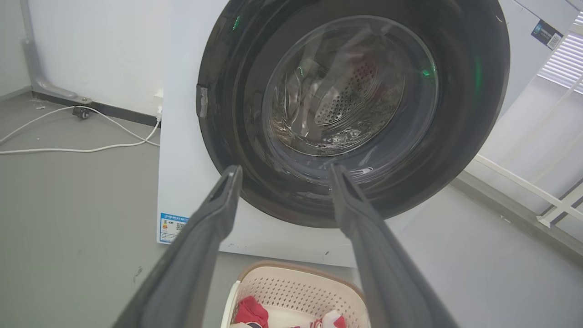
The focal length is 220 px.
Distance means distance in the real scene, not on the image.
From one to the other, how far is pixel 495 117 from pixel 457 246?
36.23 inches

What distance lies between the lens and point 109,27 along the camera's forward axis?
0.838 meters

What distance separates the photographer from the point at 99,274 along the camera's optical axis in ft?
1.631

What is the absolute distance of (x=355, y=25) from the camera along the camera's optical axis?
13.26 inches

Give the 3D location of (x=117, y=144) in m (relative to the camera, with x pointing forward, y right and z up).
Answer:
(0.886, -0.700, 0.048)

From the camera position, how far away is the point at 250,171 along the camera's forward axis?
425 mm

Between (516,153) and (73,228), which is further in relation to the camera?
(516,153)

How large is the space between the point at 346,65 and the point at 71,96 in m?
1.217

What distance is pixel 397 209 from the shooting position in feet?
1.587

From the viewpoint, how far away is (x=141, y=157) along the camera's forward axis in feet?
2.869

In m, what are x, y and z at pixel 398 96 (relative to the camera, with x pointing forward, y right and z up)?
(0.422, 0.204, 0.114)

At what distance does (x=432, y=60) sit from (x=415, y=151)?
16.8cm

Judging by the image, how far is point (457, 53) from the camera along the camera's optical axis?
336 mm

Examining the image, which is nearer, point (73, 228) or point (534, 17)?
point (534, 17)

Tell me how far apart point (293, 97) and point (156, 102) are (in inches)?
34.67

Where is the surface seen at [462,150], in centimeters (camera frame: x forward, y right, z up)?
(41.1, 32.0, 1.1)

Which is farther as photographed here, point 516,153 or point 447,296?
point 516,153

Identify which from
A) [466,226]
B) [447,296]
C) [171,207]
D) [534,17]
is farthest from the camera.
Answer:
[466,226]

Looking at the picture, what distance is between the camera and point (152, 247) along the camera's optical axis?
0.591 meters

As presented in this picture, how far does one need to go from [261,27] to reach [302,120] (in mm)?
193

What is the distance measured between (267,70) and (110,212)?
0.642 meters

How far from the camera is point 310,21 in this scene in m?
0.319

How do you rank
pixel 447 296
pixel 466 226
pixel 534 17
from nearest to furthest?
pixel 534 17 < pixel 447 296 < pixel 466 226
